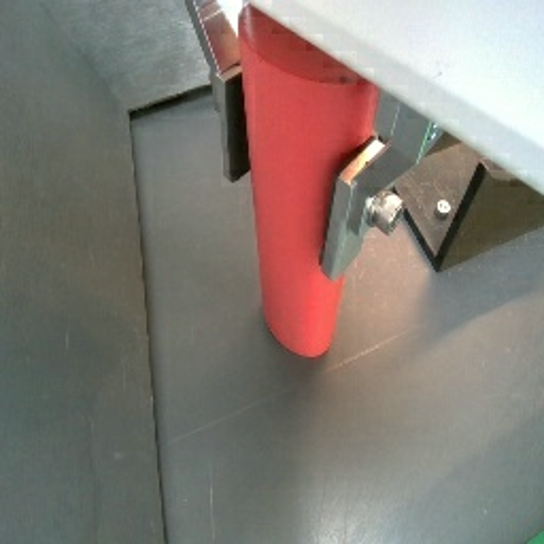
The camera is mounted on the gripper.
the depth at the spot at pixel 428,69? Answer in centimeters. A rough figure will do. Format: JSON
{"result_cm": 7}

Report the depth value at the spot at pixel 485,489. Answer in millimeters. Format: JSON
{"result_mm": 182}

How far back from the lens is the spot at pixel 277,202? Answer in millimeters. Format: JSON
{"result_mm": 144}

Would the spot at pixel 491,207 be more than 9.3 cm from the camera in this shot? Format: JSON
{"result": true}

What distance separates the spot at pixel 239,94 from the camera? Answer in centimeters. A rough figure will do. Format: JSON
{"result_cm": 14}

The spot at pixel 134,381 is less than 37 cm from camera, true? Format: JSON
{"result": true}

